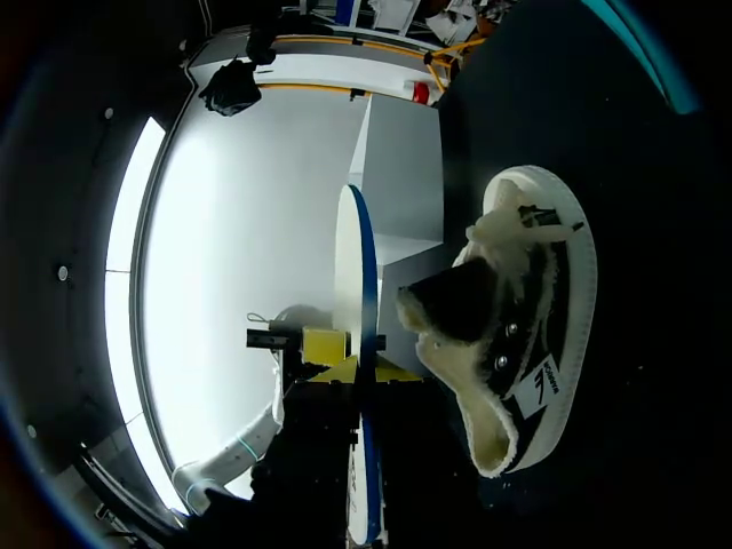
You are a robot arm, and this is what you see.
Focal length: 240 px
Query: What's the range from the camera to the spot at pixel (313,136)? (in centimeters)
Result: Close to 164.6 centimeters.
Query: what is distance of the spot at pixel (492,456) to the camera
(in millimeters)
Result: 129 millimeters from the camera.
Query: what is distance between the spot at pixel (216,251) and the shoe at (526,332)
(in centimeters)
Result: Roughly 184.8 centimeters in a straight line.
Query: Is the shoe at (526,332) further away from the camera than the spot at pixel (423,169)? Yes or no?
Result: No.
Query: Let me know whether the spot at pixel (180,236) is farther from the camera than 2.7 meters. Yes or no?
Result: No.
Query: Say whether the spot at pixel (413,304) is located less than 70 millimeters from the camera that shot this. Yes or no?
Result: No.
